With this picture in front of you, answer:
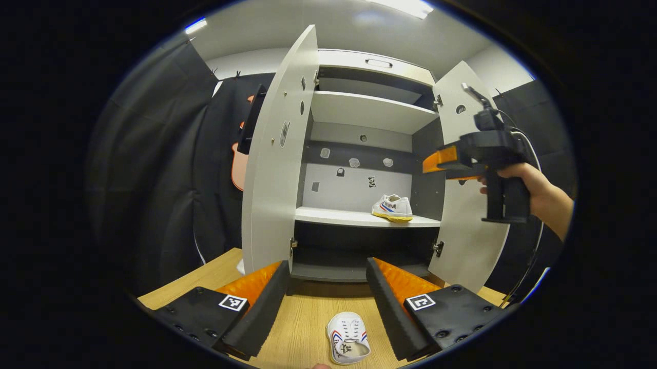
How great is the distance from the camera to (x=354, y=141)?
70.5 centimetres

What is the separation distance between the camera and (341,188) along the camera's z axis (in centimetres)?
70.5

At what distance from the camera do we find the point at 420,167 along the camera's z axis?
64.1 cm

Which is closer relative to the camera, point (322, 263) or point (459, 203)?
point (459, 203)

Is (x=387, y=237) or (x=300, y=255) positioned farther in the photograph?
(x=387, y=237)

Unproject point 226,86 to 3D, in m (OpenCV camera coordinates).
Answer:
(-0.824, -0.934, 0.896)

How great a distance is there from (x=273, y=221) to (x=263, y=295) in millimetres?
191

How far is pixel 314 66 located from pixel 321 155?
0.419 metres

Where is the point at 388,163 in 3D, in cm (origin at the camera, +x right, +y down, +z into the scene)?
(28.1, -12.5, 70.7)

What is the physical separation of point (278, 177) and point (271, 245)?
13.6cm

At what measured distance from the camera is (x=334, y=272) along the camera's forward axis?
44.2 centimetres

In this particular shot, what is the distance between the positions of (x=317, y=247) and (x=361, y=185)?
357mm

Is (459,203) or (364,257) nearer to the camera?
(459,203)

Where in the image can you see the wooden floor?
(303, 328)

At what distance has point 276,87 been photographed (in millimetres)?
198

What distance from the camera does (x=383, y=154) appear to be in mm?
704

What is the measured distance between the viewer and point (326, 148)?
69.6cm

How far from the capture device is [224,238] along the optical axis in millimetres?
897
